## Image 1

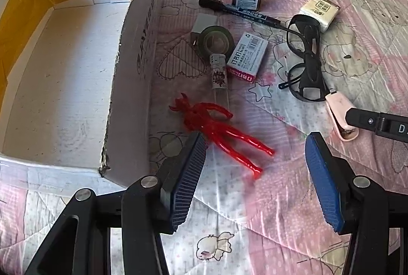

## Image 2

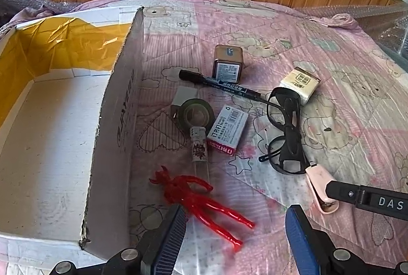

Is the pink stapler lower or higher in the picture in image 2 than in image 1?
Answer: lower
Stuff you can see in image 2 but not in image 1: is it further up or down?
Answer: up
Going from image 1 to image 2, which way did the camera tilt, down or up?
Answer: up
